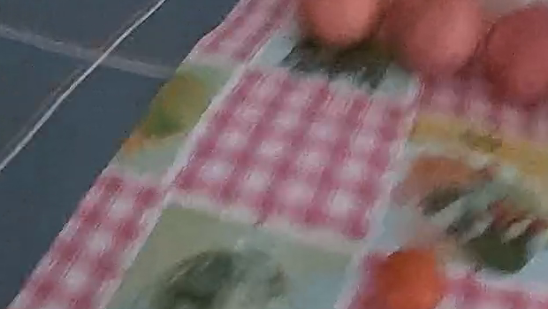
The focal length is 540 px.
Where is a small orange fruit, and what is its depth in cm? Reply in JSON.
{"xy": [409, 282], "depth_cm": 25.6}
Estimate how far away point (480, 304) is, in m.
0.28
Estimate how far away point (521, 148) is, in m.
0.35
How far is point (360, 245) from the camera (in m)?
0.30
